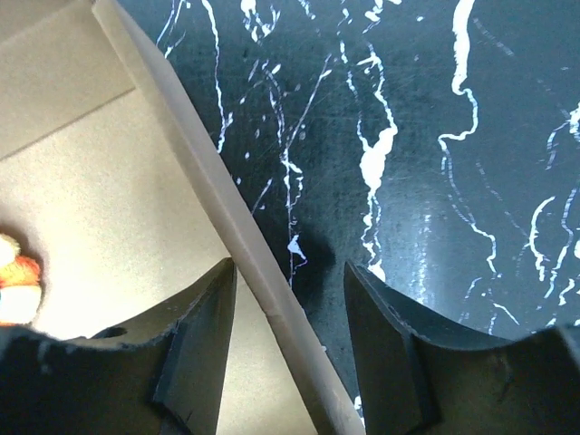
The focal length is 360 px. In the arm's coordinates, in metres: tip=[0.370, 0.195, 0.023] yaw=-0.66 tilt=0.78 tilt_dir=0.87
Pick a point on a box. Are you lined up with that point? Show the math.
Box: pixel (120, 194)
Where the gripper would land if lowered straight down: (288, 261)
Error right in the picture ≈ -0.072 m
Error up in the picture ≈ 0.031 m
Picture right, in the arm's axes = (cos(yaw), sin(yaw)) = (cos(-0.66), sin(-0.66)) = (0.790, -0.613)
Picture up, in the arm's axes = (-sin(yaw), cos(yaw)) = (0.613, 0.790)
Move = error right × picture right + error up × picture up = -0.072 × (0.790, -0.613) + 0.031 × (0.613, 0.790) = (-0.038, 0.069) m
Target = tip + move = (0.370, 0.195) + (-0.038, 0.069) = (0.332, 0.264) m
Length of the move = √((-0.038)² + 0.069²) = 0.079 m
Lined up (within 0.02 m)? 0.079 ≥ 0.02, so no
